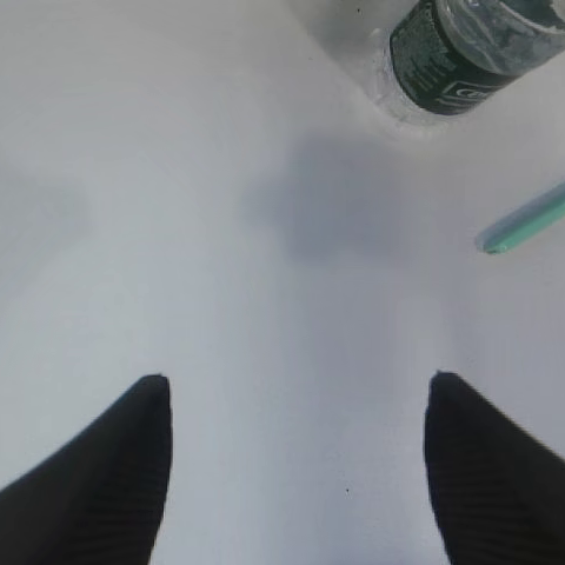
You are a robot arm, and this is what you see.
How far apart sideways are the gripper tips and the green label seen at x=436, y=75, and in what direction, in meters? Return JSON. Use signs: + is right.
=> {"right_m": 0.064}
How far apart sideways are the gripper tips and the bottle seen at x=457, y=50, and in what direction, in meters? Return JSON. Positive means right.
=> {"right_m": 0.067}
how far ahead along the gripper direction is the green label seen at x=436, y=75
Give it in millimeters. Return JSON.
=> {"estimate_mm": 178}
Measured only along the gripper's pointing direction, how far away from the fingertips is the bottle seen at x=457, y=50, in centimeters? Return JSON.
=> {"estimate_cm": 16.0}
